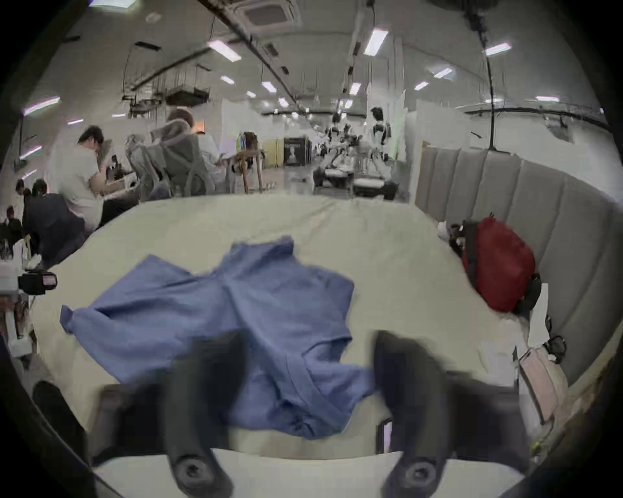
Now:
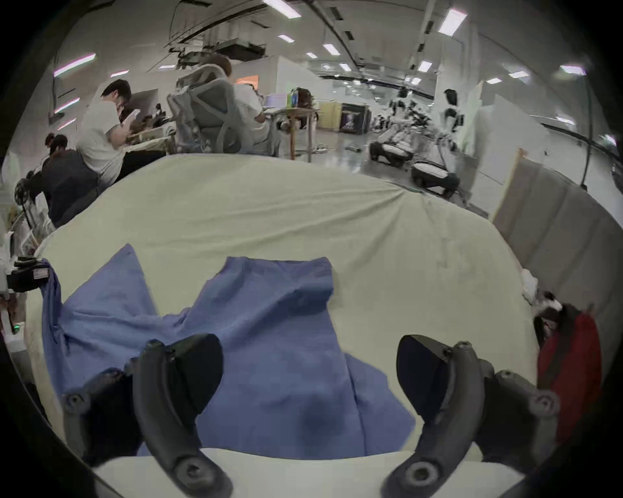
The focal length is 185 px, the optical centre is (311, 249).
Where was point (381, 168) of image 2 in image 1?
[325, 192]
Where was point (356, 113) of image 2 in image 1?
[297, 145]
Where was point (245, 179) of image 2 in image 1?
[221, 209]
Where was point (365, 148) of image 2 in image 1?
[309, 177]
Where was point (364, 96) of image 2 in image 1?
[303, 128]
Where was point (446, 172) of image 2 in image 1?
[383, 181]
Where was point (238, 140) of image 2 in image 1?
[203, 185]
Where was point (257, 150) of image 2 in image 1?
[220, 191]
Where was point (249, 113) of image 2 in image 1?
[210, 160]
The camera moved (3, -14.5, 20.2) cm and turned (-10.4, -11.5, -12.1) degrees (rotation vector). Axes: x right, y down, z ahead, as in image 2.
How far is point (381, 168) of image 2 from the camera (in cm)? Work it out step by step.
Same point in image 1: (325, 192)
Lens distortion: too large to triangulate
Estimated depth: about 275.5 cm
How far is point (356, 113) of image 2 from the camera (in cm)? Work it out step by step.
Same point in image 1: (297, 145)
Lens distortion: too large to triangulate
Estimated depth: about 541.9 cm
